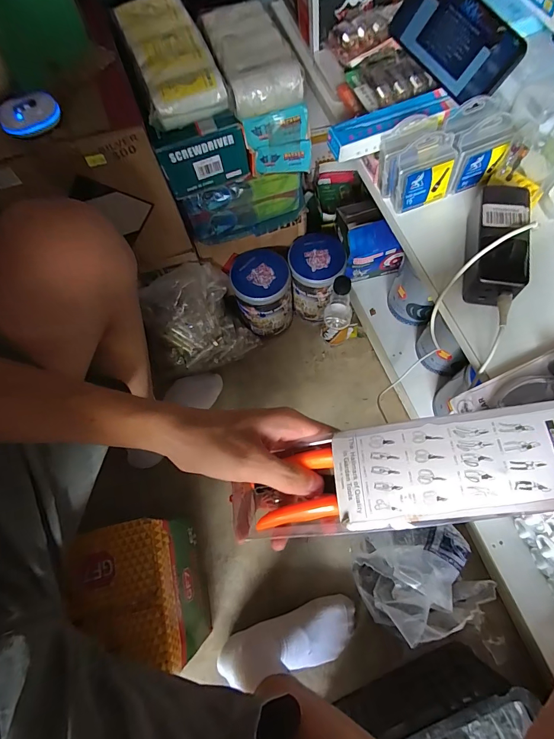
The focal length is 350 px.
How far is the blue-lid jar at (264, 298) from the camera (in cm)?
73.2
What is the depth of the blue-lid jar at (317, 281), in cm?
73.8
